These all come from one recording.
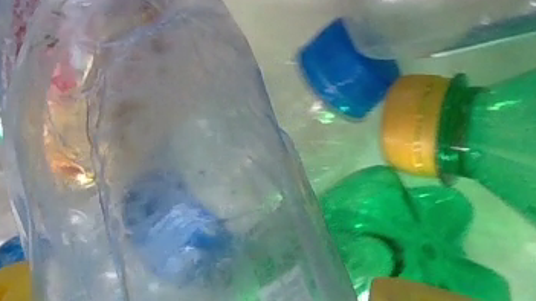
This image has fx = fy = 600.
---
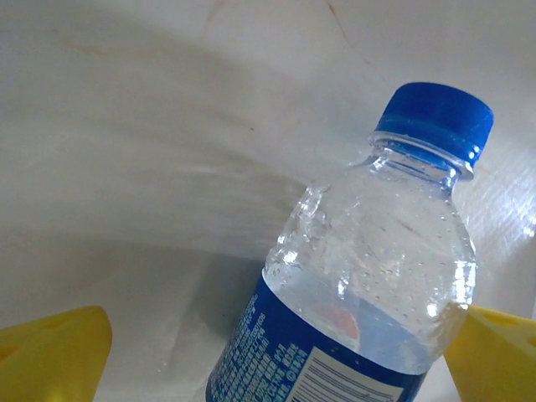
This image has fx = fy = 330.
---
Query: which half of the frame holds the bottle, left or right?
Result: right
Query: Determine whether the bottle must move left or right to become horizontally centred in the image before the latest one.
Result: right
